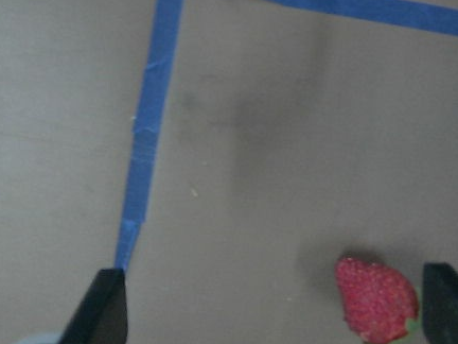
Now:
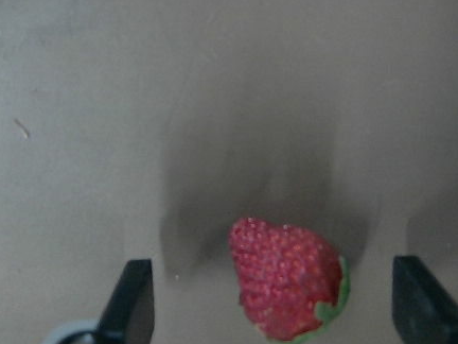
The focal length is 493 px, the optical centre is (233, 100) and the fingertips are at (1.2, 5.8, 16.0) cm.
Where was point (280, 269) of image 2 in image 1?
[380, 294]
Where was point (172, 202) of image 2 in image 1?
[293, 245]
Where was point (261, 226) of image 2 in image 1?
[359, 264]
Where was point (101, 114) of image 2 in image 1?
[250, 183]
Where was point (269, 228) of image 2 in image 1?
[367, 266]
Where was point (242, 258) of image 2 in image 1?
[347, 287]
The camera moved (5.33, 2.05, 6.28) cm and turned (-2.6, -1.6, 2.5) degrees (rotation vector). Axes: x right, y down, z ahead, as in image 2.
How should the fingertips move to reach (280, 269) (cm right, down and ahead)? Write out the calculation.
Same point in image 1: (380, 294)
Lens distortion: small
With the camera's turn undone = (380, 294) rotated by (2.6, 1.6, -2.5) degrees = (400, 263)
Disparity in x = 400 - 280 = 120 px
Pixels from centre = 400 - 233 = 167 px
Depth = (focal length * move right - pixels from centre * move ahead) / disparity = (493 * 5.33 - 167 * 6.28) / 120 = (2627.69 - 1048.76) / 120 = 1578.93 / 120 = 13.2 cm
Right of the camera = (x - centre x) * depth / focal length = (280 - 233) * 13.2 / 493 = 1.3 cm
Down from the camera = (y - centre y) * depth / focal length = (269 - 100) * 13.2 / 493 = 4.5 cm
Offset = (right, down, depth) - fingertips = (1.3, 4.5, 13.2) - (1.2, 5.8, 16.0) = (0.1, -1.3, -2.8) cm
If I closed now, would that point be between the fingertips? maybe
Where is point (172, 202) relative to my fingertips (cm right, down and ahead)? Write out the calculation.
Same point in image 1: (293, 245)
Lens distortion: small
With the camera's turn undone = (293, 245) rotated by (2.6, 1.6, -2.5) degrees = (312, 219)
Disparity in x = 312 - 172 = 140 px
Pixels from centre = 312 - 233 = 79 px
Depth = (focal length * move right - pixels from centre * move ahead) / disparity = (493 * 5.33 - 79 * 6.28) / 140 = (2627.69 - 496.12) / 140 = 2131.57 / 140 = 15.2 cm
Right of the camera = (x - centre x) * depth / focal length = (172 - 233) * 15.2 / 493 = -1.9 cm
Down from the camera = (y - centre y) * depth / focal length = (202 - 100) * 15.2 / 493 = 3.1 cm
Offset = (right, down, depth) - fingertips = (-1.9, 3.1, 15.2) - (1.2, 5.8, 16.0) = (-3.1, -2.7, -0.8) cm
If I closed now, would that point be between the fingertips? no
